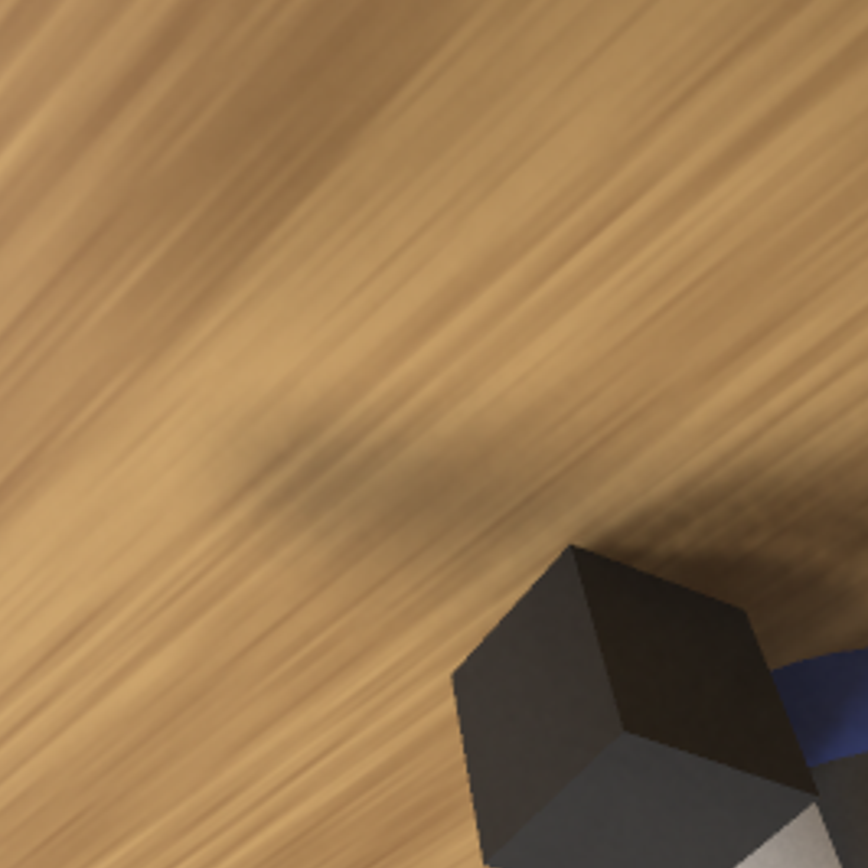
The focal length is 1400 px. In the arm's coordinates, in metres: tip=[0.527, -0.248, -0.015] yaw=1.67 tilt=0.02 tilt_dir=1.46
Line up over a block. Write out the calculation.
Block: pixel (624, 735)
Where the gripper would land: (368, 416)
Error right in the picture ≈ 0.025 m
Error up in the picture ≈ -0.023 m
Picture right, in the arm's axes = (cos(yaw), sin(yaw)) = (cos(1.67), sin(1.67)) = (-0.099, 0.995)
Picture up, in the arm's axes = (-sin(yaw), cos(yaw)) = (-0.995, -0.099)
Move = error right × picture right + error up × picture up = 0.025 × (-0.099, 0.995) + (-0.023) × (-0.995, -0.099) = (0.020, 0.027) m
New position = tip + move = (0.527, -0.248) + (0.020, 0.027) = (0.547, -0.221) m
Distance to move = √(0.020² + 0.027²) = 0.034 m
Lined up before the move (within 0.02 m)? 0.034 ≥ 0.02, so no
